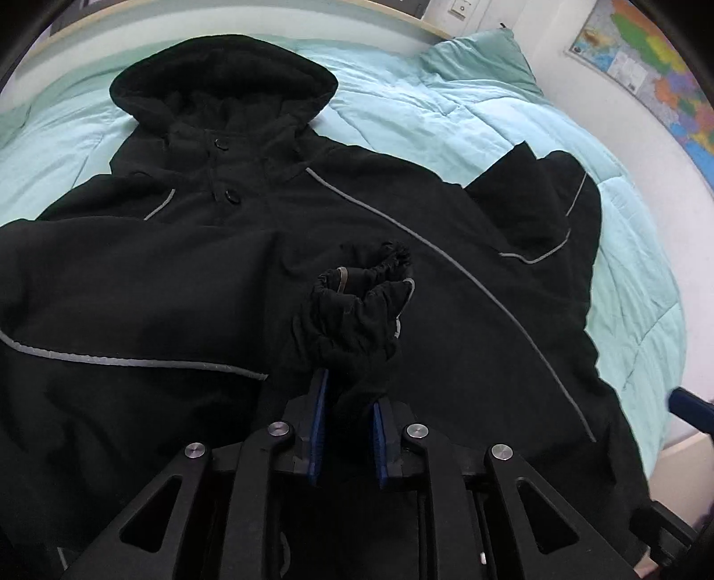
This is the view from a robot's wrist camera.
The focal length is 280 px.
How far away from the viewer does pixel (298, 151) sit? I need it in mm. 215 millimetres, roughly.
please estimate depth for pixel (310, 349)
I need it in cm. Pixel (310, 349) sits about 11 centimetres away.
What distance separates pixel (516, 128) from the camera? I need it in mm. Depth: 444 millimetres.
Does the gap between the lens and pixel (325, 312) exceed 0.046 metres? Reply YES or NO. YES.
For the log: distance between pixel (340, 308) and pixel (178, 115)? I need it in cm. Around 26 centimetres, point to point.
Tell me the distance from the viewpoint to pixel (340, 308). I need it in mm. About 106 millimetres from the camera.
